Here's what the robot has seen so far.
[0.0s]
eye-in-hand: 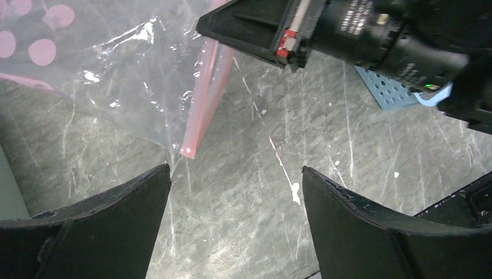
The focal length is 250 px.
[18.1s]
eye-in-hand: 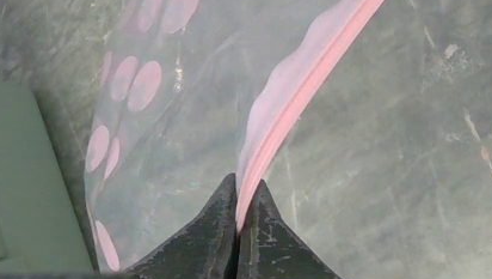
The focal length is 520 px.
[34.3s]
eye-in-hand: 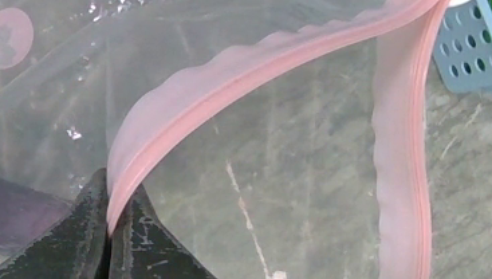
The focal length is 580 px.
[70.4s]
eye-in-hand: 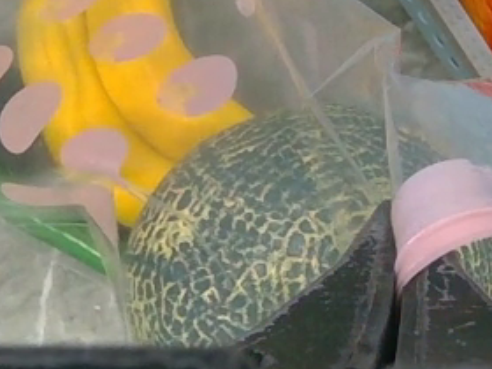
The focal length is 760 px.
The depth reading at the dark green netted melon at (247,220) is 8.5 in.
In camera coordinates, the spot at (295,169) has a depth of 8.7 in.
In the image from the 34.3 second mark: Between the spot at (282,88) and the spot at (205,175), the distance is 3.1 in.
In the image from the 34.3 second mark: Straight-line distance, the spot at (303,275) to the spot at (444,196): 4.3 in.
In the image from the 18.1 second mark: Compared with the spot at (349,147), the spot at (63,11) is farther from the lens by 4.7 in.
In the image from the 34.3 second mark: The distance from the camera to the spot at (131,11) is 14.8 in.
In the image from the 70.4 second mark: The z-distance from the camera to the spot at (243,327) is 8.2 in.
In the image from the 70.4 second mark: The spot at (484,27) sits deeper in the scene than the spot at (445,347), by 11.8 in.
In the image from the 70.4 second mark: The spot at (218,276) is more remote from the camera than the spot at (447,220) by 3.8 in.
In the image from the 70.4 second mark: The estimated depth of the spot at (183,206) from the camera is 9.1 in.
